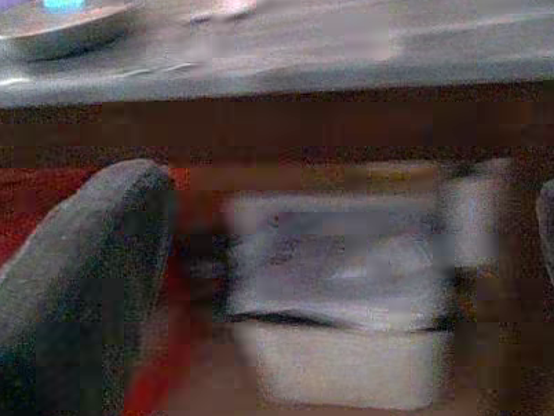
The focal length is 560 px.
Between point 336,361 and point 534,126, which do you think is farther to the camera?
point 336,361

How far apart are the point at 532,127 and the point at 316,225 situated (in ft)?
1.98

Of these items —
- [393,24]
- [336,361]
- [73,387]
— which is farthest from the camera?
[336,361]

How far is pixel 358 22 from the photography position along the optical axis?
1.448ft

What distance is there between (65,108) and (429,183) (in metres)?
0.71

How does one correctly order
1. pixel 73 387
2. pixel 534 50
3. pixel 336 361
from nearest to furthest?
pixel 73 387, pixel 534 50, pixel 336 361

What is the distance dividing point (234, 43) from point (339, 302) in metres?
0.49

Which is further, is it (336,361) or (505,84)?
(336,361)

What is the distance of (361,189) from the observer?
1.01 m

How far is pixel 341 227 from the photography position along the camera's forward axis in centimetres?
94.5

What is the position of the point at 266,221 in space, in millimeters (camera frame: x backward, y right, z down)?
(-1007, -18, 21)

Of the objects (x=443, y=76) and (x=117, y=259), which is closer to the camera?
(x=117, y=259)

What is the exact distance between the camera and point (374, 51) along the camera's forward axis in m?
0.38

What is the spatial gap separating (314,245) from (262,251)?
0.09 meters

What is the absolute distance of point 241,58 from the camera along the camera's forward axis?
408 millimetres

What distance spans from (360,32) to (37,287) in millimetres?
396

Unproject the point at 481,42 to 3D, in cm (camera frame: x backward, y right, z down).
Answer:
(-36.9, 14.0, -11.4)

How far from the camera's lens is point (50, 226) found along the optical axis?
0.244 feet

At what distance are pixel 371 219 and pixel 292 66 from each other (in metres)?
0.60

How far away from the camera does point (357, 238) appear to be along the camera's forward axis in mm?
917

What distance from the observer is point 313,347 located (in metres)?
0.89

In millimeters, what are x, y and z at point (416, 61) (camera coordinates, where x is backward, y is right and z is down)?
(-359, 92, -97)

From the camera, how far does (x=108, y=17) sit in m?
0.47
